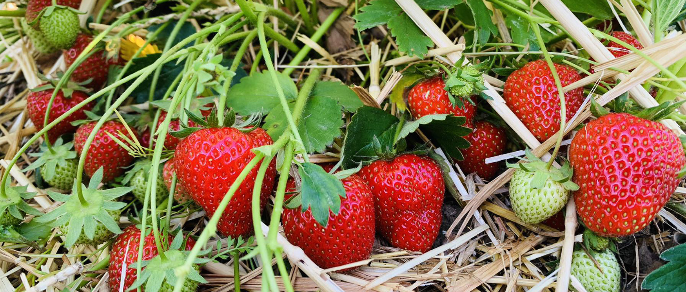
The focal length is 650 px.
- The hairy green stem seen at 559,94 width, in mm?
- ~2 millimetres.
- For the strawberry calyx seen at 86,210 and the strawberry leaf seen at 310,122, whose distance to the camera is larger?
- The strawberry leaf.
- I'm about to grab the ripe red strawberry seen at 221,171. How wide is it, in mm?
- ~38 millimetres.
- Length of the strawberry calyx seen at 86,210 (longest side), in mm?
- ~35 millimetres.
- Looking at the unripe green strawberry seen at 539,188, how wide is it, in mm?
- ~24 millimetres.
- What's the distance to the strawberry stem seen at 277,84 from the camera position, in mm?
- ~220 millimetres.
